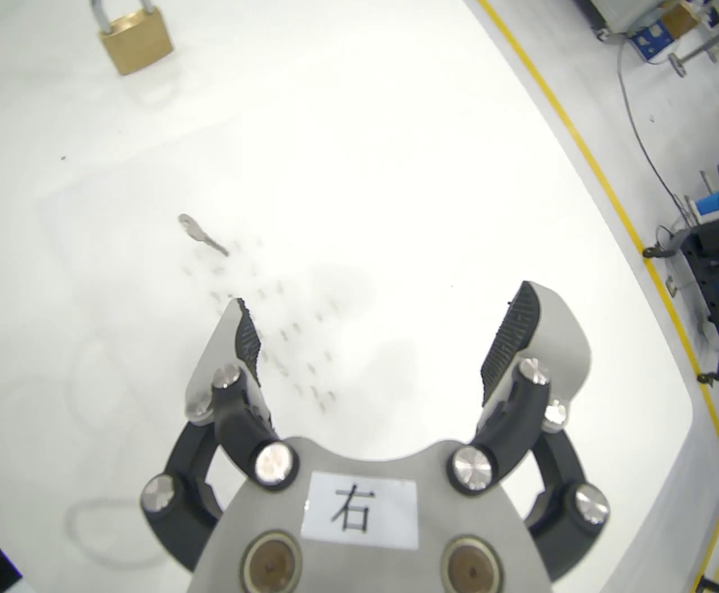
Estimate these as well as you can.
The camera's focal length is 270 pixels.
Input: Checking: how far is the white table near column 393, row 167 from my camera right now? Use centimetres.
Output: 23.0
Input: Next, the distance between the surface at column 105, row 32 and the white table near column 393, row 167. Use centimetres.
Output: 22.0
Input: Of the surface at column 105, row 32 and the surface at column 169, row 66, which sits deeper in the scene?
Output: surface at column 169, row 66
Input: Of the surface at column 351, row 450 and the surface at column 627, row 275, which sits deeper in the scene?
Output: surface at column 627, row 275
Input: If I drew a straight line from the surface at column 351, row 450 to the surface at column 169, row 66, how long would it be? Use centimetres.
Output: 31.3
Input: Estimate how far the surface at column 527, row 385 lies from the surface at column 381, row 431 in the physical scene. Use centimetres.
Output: 14.5
